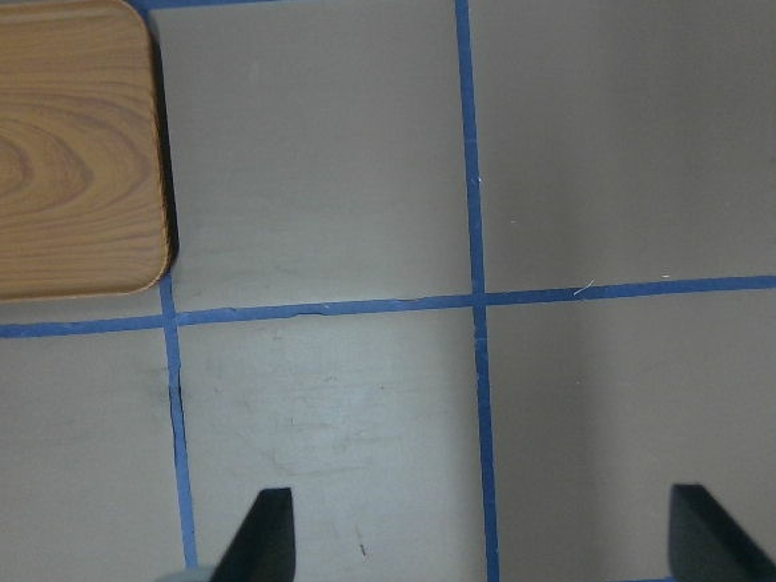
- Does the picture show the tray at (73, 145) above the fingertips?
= yes
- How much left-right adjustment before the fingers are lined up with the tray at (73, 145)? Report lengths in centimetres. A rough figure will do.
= left by 28
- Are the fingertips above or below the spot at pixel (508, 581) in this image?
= above
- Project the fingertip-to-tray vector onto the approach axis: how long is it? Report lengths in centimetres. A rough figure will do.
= 32
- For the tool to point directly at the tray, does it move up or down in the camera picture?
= up
